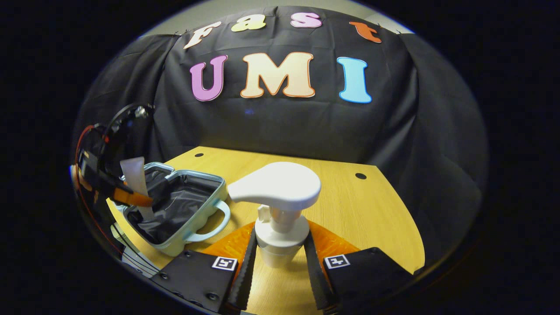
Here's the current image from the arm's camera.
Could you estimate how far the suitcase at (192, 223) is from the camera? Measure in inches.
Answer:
Approximately 9.6 in.
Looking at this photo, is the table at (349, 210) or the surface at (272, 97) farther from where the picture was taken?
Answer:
the surface at (272, 97)
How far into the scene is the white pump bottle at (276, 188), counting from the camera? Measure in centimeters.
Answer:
I'd say 7.8 cm.
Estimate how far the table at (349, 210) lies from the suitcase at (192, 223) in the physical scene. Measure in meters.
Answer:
That's roughly 0.441 m.
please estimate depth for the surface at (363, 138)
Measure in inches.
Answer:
It's about 26.0 in away.
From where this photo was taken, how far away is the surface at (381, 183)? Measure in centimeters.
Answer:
It's 50.8 cm away.
